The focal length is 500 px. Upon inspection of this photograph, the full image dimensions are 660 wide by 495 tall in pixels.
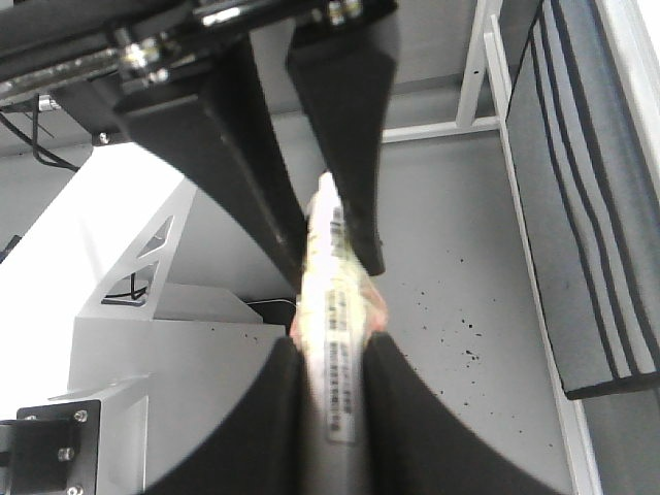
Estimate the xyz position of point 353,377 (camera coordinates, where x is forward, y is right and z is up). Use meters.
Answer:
(0.102, 0.004, -0.028)

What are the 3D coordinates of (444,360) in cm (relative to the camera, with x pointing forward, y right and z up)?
(106.6, 23.3, -26.0)

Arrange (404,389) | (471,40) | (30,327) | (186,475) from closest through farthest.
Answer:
1. (186,475)
2. (404,389)
3. (30,327)
4. (471,40)

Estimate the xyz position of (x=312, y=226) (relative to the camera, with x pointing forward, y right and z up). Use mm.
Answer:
(146, -6, 3)

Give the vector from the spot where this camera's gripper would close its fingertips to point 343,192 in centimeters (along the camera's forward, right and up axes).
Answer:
(0.4, 0.2, 4.3)

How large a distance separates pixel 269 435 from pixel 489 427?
1.046m

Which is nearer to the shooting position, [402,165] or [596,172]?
[596,172]

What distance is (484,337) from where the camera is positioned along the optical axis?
1.067 meters

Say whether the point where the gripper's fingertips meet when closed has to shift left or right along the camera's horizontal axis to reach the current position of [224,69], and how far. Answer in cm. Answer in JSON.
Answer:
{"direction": "left", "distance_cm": 2.5}

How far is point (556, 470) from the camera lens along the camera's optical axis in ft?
3.173

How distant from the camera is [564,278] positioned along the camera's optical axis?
555mm

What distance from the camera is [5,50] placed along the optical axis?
0.343 ft

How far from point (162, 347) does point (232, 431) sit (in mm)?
582

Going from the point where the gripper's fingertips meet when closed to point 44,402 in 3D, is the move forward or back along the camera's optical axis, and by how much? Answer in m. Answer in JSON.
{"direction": "forward", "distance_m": 0.256}

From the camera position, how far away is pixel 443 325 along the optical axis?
1.095m

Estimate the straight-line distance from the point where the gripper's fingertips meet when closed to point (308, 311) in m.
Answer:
0.016

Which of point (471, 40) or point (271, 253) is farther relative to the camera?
point (471, 40)

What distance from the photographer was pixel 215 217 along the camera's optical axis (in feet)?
4.238

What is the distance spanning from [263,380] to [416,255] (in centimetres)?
109.2

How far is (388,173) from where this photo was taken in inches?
49.15

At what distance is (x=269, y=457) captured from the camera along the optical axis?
0.070 meters

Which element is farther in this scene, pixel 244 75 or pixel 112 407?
pixel 112 407

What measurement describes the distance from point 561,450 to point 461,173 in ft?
2.038

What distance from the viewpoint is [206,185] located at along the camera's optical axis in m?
0.117

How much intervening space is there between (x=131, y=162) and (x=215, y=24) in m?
0.397

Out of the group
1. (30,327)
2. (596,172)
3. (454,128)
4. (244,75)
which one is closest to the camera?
(244,75)

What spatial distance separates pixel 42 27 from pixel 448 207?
1137 mm
